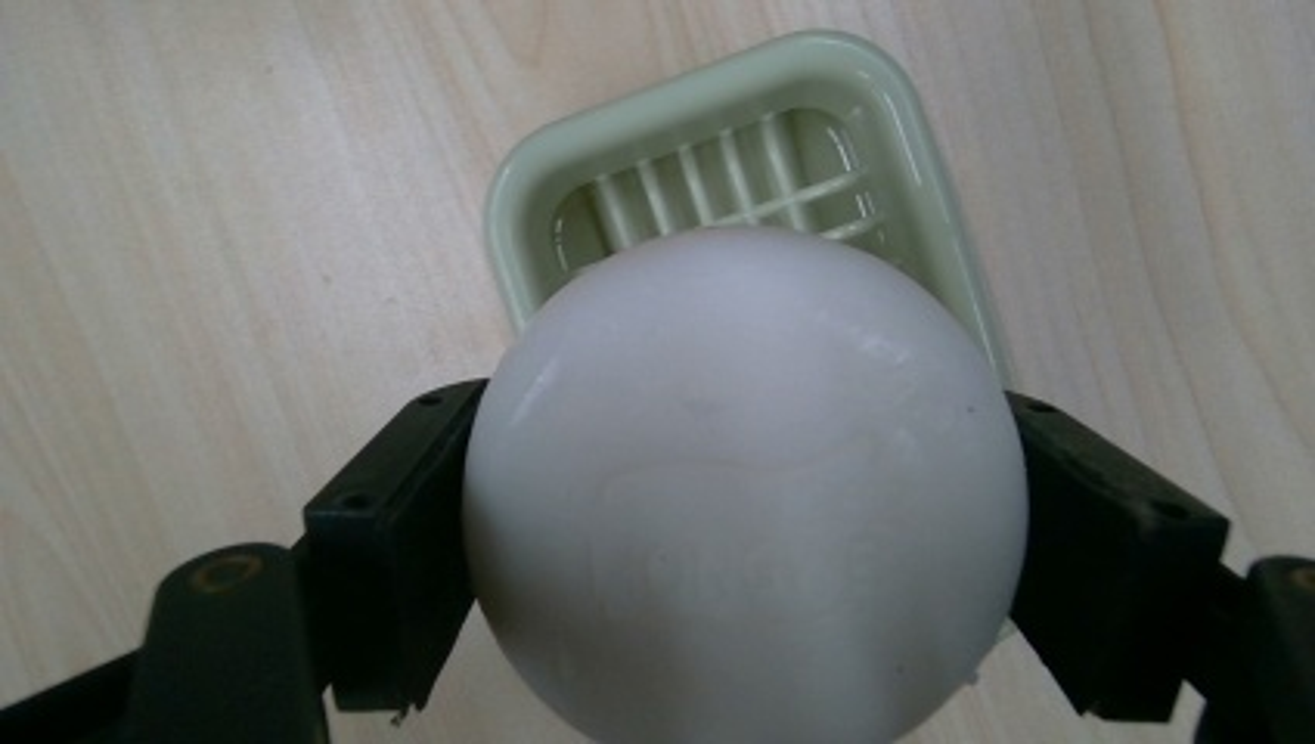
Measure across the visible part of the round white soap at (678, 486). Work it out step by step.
Physical size ≈ 6.0 cm
Edges: (466, 486), (1025, 486)
Apparent size = 1025 − 466 = 559 px
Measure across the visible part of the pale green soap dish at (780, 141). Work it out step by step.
Physical size ≈ 8.2 cm
Edges: (508, 160), (955, 211)
Apparent size = √((955 − 508)² + (211 − 160)²) = 450 px
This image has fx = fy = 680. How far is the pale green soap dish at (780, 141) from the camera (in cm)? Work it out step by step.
Depth = focal length × physical size / apparent size = 680 × 8.2 / 450 = 12.4 cm
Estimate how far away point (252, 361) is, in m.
0.166
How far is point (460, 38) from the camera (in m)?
0.156
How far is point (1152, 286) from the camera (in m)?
0.153
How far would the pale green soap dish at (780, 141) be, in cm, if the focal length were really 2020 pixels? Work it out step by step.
Depth = focal length × physical size / apparent size = 2020 × 8.2 / 450 = 36.8 cm
